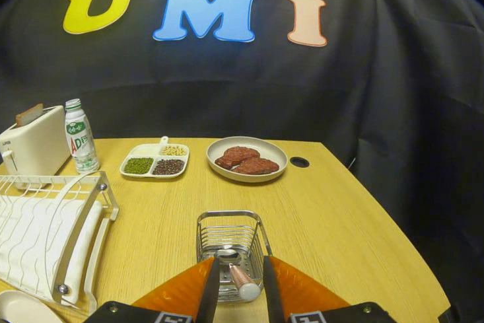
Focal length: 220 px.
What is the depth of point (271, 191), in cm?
42.3
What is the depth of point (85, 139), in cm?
35.9
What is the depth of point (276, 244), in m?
0.31
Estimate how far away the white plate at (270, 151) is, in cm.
51.6
